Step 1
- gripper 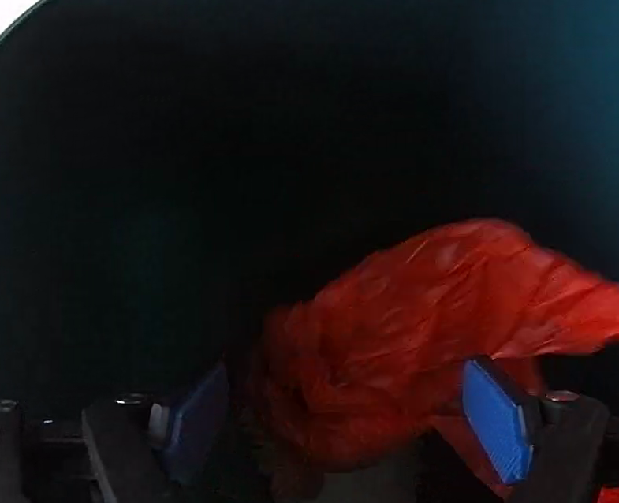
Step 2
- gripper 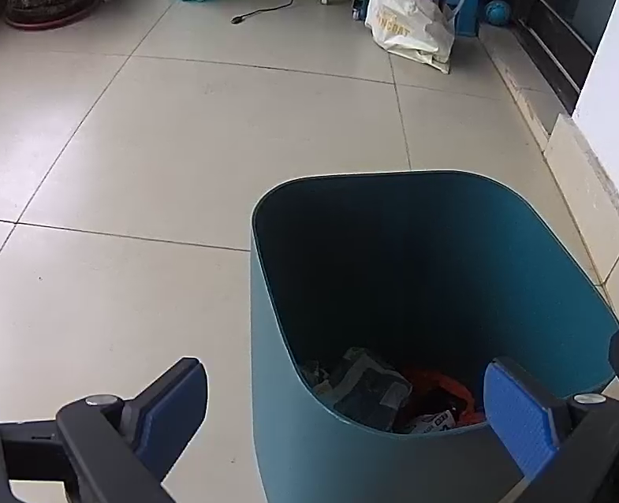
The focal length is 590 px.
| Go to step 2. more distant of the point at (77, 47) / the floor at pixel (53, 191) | the point at (77, 47) |
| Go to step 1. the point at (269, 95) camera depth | 18.2 cm |
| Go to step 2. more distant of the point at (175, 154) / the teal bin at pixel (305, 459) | the point at (175, 154) |
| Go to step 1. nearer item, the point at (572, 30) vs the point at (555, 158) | the point at (572, 30) |
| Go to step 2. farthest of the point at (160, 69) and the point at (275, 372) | the point at (160, 69) |
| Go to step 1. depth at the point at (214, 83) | 16.9 cm |
